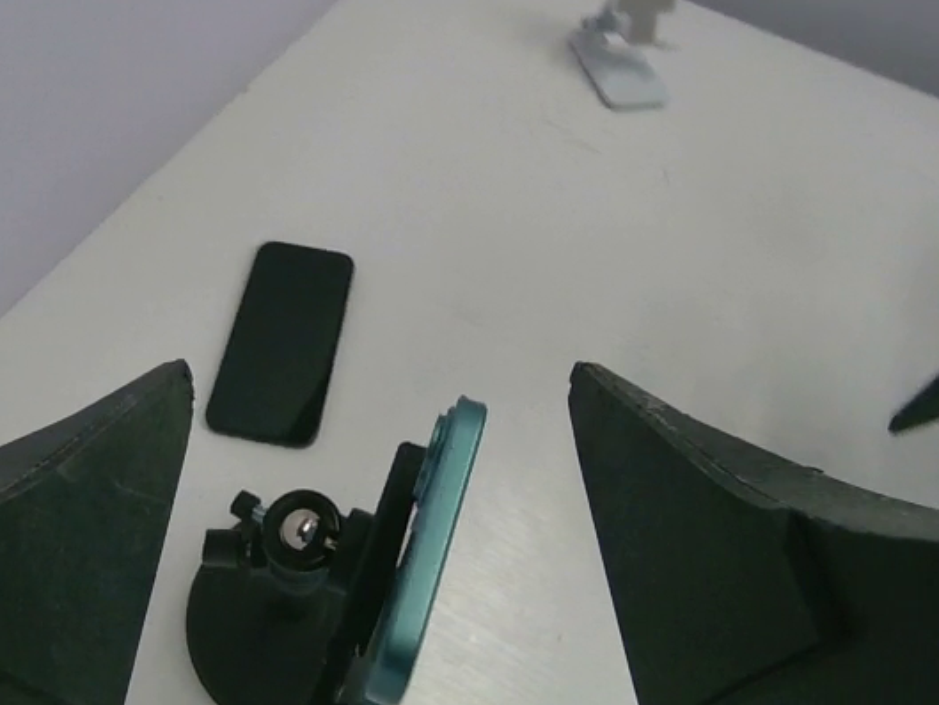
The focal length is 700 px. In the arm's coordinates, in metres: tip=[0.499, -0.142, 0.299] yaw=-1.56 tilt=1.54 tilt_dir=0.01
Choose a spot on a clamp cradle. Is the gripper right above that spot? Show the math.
Clamp cradle: pixel (254, 659)
Going straight down, the gripper lands at: (321, 635)
Gap right in the image ~ -0.032 m
Gap up in the image ~ -0.011 m
Image right, in the arm's axes = (cos(yaw), sin(yaw)) = (cos(-1.56), sin(-1.56)) = (0.011, -1.000)
Image up, in the arm's axes = (-sin(yaw), cos(yaw)) = (1.000, 0.011)
Move = gap right * image right + gap up * image up = -0.032 * (0.011, -1.000) + (-0.011) * (1.000, 0.011) = (-0.011, 0.032) m
Goal = tip + move = (0.499, -0.142) + (-0.011, 0.032) = (0.488, -0.110) m
Distance to move = sqrt((-0.011)**2 + 0.032**2) = 0.034 m
Lined up (within 0.02 m)? 0.034 >= 0.02, so no
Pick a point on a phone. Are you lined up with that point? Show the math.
Phone: pixel (270, 386)
Going straight down, the gripper lands at: (321, 635)
Gap right in the image ~ -0.040 m
Gap up in the image ~ 0.145 m
Image right, in the arm's axes = (cos(yaw), sin(yaw)) = (cos(-1.56), sin(-1.56)) = (0.011, -1.000)
Image up, in the arm's axes = (-sin(yaw), cos(yaw)) = (1.000, 0.011)
Move = gap right * image right + gap up * image up = -0.040 * (0.011, -1.000) + 0.145 * (1.000, 0.011) = (0.145, 0.042) m
Goal = tip + move = (0.499, -0.142) + (0.145, 0.042) = (0.644, -0.100) m
Distance to move = sqrt(0.145**2 + 0.042**2) = 0.151 m
Lined up (within 0.02 m)? 0.151 >= 0.02, so no
